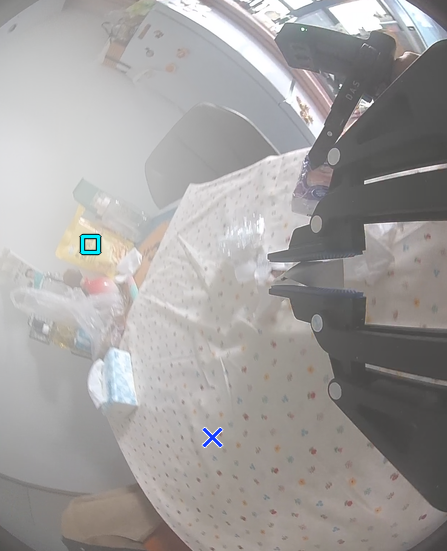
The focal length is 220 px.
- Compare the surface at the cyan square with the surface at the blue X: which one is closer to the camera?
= surface at the blue X
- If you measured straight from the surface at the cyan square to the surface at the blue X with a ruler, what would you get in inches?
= 28.3
